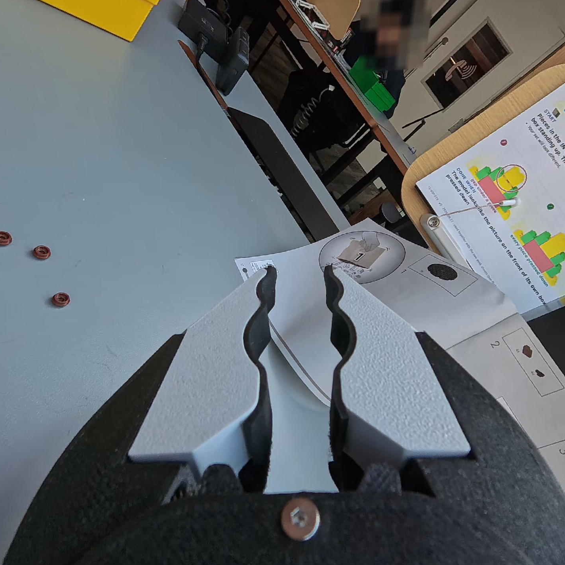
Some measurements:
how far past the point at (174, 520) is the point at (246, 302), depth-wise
0.059 meters
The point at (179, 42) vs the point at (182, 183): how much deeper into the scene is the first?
0.169 meters
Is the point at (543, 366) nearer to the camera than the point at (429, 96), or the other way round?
the point at (543, 366)
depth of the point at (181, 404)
0.074 meters
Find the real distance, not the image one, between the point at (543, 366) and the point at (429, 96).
4.676 meters
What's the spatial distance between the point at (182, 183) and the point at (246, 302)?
0.248 meters
